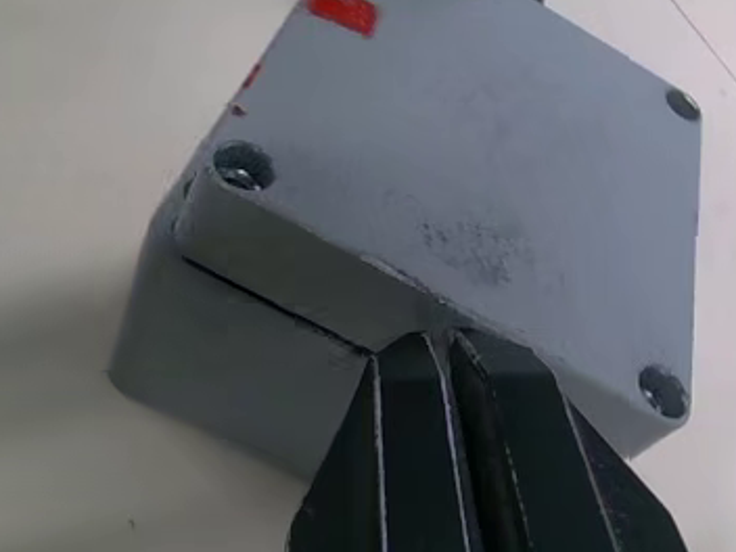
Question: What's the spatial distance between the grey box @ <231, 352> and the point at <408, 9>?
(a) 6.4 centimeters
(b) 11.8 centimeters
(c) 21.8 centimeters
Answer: a

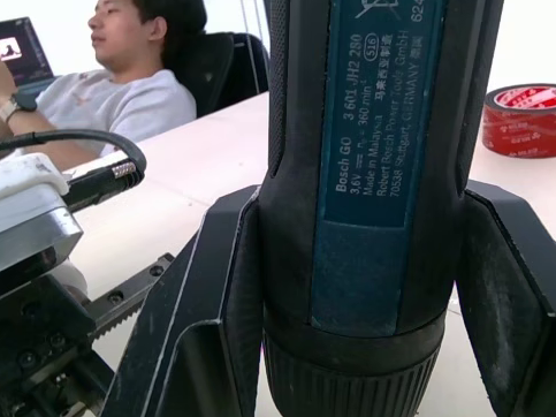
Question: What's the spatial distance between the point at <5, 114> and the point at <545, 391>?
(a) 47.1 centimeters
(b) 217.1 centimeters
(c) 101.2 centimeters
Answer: c

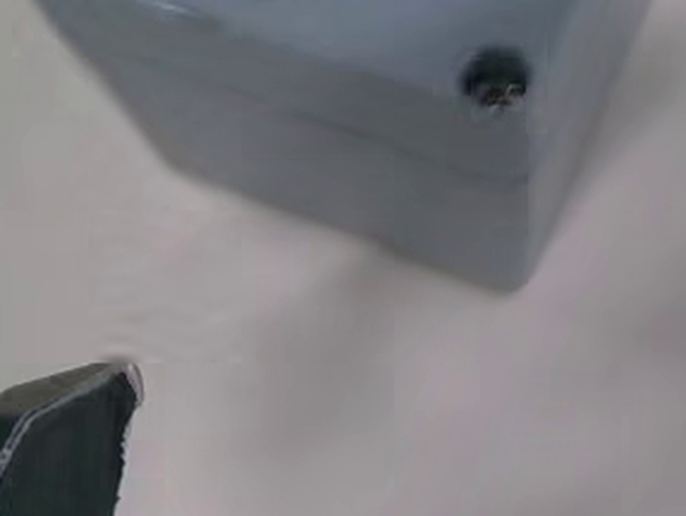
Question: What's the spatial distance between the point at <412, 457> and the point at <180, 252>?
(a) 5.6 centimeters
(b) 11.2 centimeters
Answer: a

